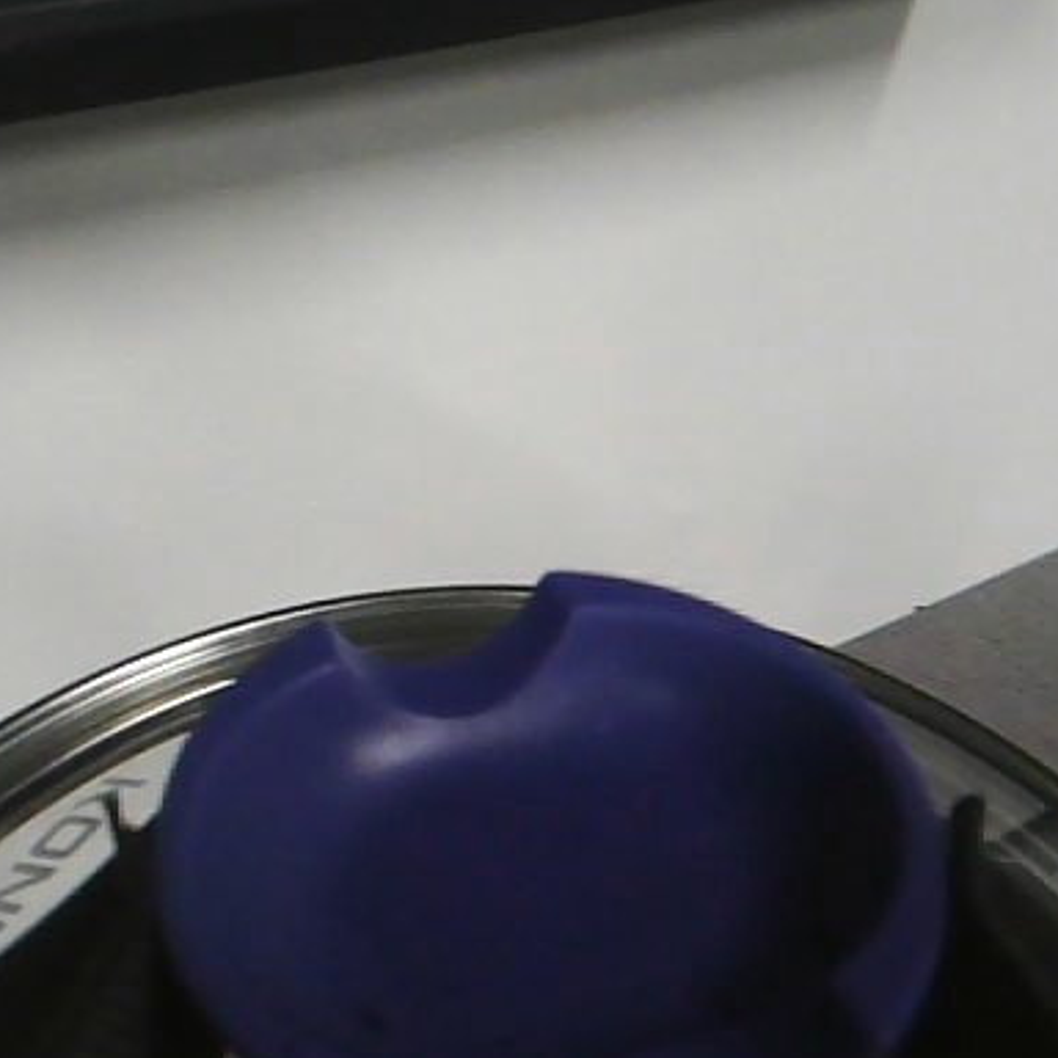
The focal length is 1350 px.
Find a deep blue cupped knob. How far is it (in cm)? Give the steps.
Position in the image: (555, 905)
Opposite edges: (183, 968), (929, 807)
Span in pixels = √((929 − 183)² + (968 − 807)²) = 763 px
True span ≈ 5.2 cm
Distance = focal length × true span ÷ span in pixels = 1350 × 5.2 ÷ 763 = 9.2 cm
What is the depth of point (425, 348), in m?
0.414
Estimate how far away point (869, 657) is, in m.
0.593
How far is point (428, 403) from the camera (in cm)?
42.5
